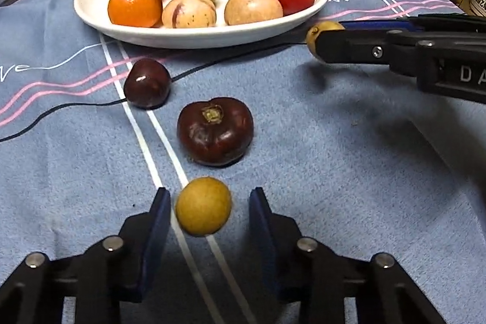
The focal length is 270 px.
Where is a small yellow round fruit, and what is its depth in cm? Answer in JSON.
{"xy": [203, 206], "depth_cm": 11.0}
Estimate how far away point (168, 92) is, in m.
0.179
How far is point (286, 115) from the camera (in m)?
0.161
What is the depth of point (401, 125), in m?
0.148
